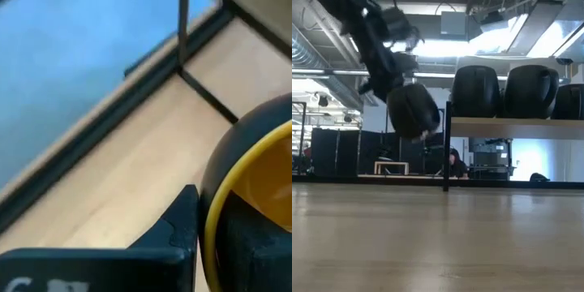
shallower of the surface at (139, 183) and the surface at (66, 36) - The surface at (139, 183).
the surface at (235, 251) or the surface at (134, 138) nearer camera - The surface at (235, 251).
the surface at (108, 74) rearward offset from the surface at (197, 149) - 96.7 cm.
